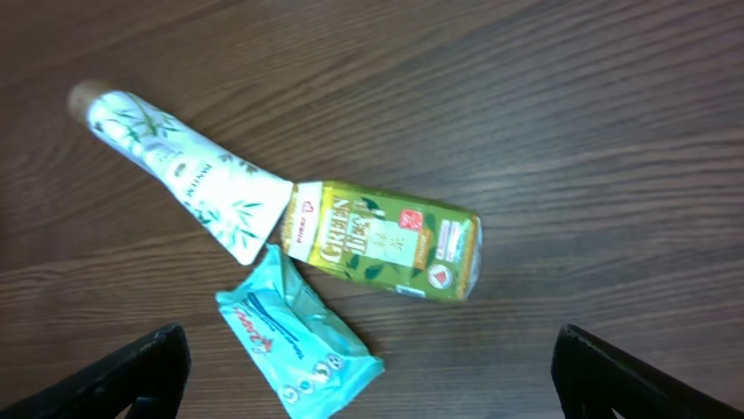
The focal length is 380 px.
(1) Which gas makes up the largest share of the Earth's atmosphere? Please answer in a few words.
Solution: Nitrogen gas
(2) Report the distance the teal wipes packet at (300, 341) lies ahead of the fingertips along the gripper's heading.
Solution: Approximately 5.1 inches
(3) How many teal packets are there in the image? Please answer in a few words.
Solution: One teal packet
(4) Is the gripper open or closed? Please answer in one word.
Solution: Open
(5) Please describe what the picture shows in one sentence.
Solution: A white tube with a leafy design, a green carton and a teal packet lie on a dark wood-grain surface, with two dark gripper fingers visible at the lower edges.
